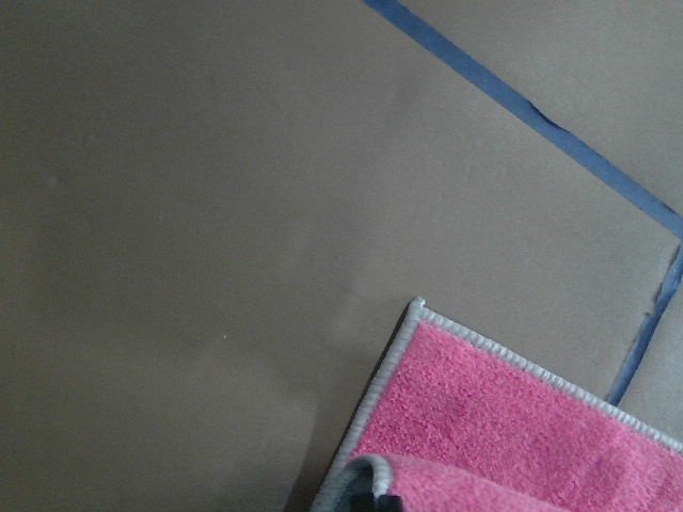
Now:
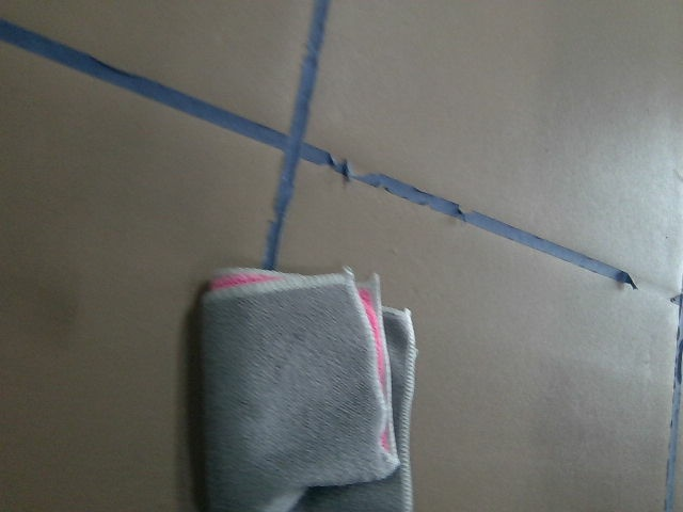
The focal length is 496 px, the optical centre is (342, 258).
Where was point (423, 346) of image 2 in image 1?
out of view
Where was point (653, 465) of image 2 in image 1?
out of view
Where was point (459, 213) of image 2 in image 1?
out of view
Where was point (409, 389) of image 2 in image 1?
out of view
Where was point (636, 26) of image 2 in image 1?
out of view
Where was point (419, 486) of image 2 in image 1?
out of view
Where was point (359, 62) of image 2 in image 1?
out of view
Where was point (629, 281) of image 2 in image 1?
out of view
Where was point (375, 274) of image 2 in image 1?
out of view
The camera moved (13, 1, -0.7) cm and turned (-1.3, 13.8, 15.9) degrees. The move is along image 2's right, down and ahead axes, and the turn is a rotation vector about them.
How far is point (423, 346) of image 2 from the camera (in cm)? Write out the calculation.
In image 1: out of view, so can't triangulate
Depth by eye ≈ 33.2 cm
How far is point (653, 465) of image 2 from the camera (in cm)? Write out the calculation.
In image 1: out of view, so can't triangulate
Depth by eye ≈ 42.9 cm
